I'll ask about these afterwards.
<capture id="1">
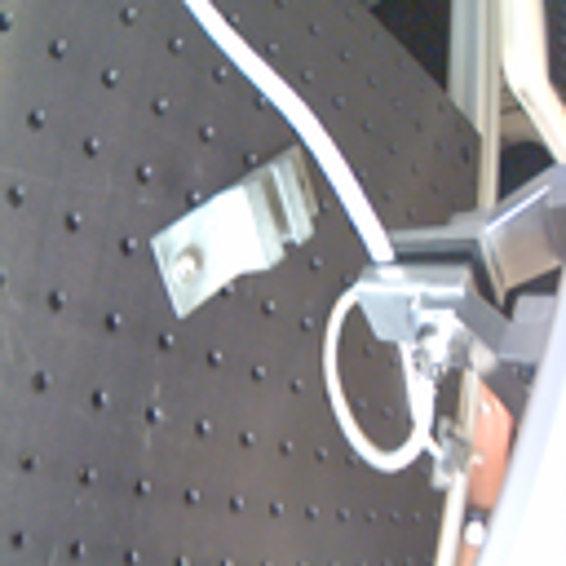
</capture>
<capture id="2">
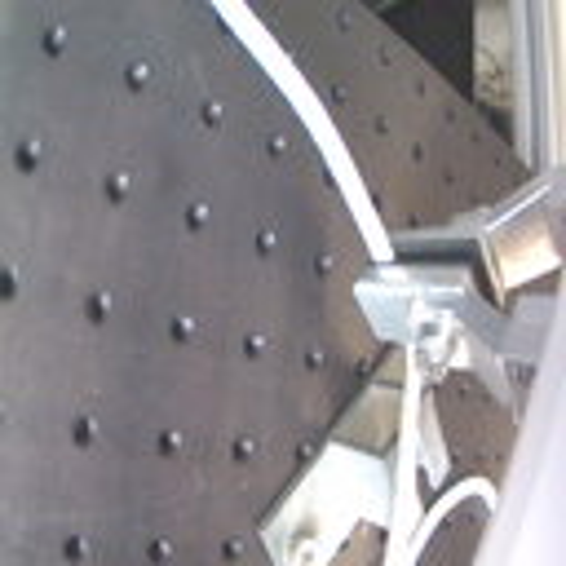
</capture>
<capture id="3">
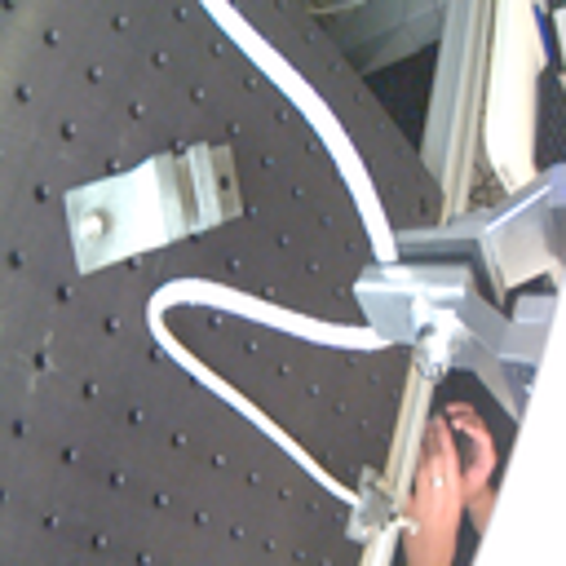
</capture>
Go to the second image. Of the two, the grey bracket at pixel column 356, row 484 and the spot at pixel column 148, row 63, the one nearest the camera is the spot at pixel column 148, row 63.
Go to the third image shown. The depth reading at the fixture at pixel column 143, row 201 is 8.1 inches.
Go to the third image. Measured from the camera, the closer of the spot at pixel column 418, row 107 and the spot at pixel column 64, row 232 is the spot at pixel column 64, row 232.
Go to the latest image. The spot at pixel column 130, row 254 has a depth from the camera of 8.1 inches.
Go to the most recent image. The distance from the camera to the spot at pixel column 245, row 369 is 9.7 inches.
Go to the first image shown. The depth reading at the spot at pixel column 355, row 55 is 10.7 inches.
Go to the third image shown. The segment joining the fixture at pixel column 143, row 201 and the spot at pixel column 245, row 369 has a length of 3.4 inches.
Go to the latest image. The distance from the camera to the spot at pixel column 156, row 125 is 8.6 inches.
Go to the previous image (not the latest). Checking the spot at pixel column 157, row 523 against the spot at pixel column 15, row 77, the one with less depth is the spot at pixel column 15, row 77.
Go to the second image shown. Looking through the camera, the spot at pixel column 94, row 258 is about 4.5 inches away.
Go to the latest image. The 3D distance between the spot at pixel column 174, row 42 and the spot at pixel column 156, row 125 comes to 1.4 inches.
